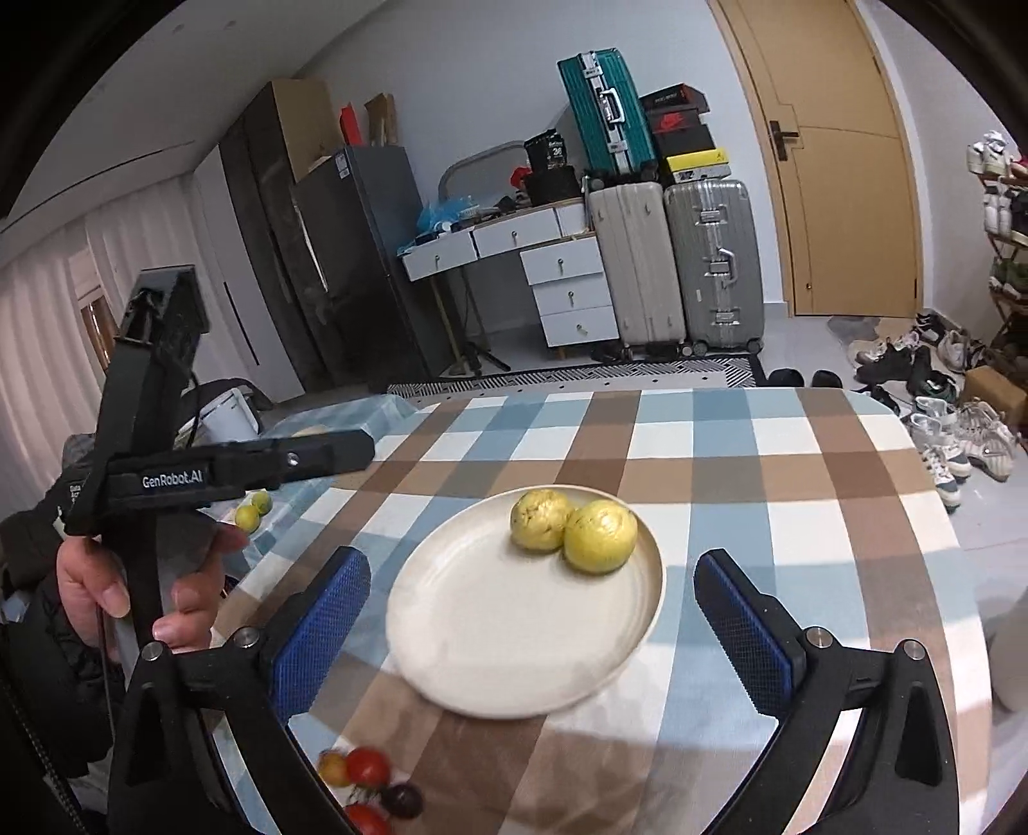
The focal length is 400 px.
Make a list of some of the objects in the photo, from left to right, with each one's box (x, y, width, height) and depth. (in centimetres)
- yellow round fruit: [235, 504, 25, 30], 61.5 cm
- black refrigerator: [292, 146, 162, 243], 162.6 cm
- beige round plate: [386, 488, 279, 231], 25.7 cm
- white drawer desk: [402, 200, 216, 164], 155.9 cm
- yellow round fruit: [510, 489, 64, 63], 28.8 cm
- yellow round fruit: [564, 500, 74, 74], 24.9 cm
- silver suitcase: [589, 183, 98, 165], 135.3 cm
- silver suitcase: [664, 180, 101, 175], 123.3 cm

